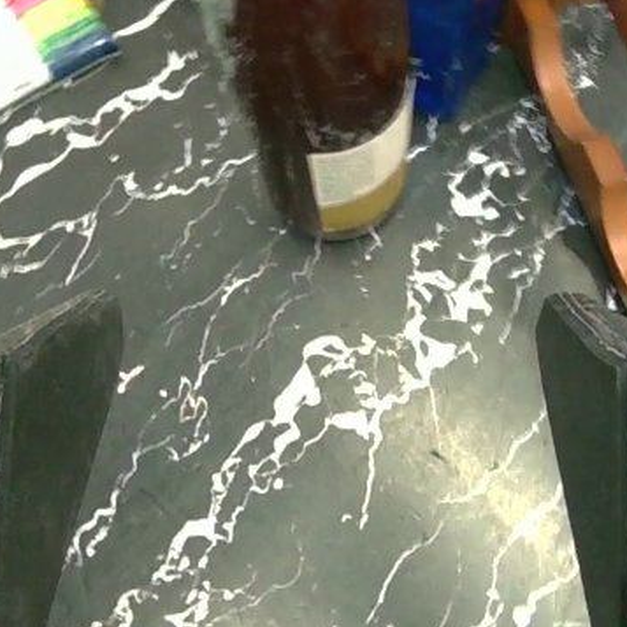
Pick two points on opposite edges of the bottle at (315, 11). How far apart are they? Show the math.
True span: about 6.0 cm
Edge pixels: (231, 17), (404, 5)
Span in pixels = sqrt((404 - 231)^2 + (17 - 5)^2) = 173 px
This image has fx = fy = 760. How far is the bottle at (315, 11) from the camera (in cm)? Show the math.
Distance = focal length * true span / span in pixels = 760 * 6.0 / 173 = 26.4 cm
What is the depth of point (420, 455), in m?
0.359
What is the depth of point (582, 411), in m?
0.122
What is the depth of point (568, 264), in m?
0.396
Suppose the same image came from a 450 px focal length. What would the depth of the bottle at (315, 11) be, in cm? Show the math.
Distance = focal length * true span / span in pixels = 450 * 6.0 / 173 = 15.6 cm
